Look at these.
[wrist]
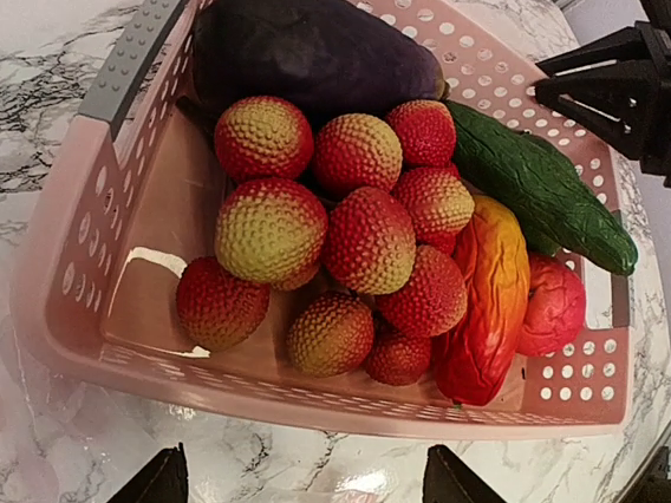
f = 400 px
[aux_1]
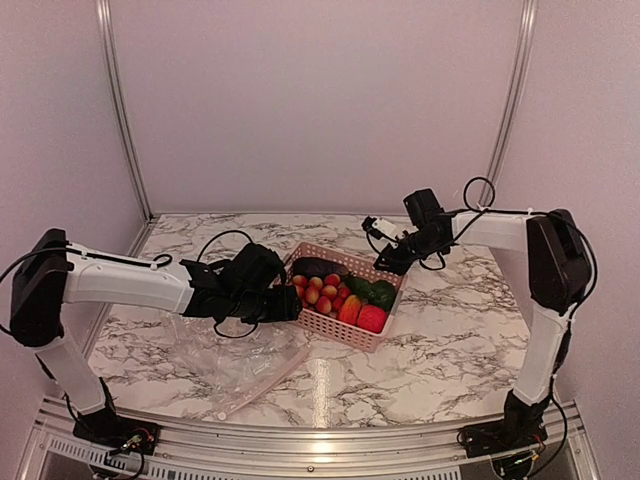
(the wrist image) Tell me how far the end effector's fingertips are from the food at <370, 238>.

77 millimeters.

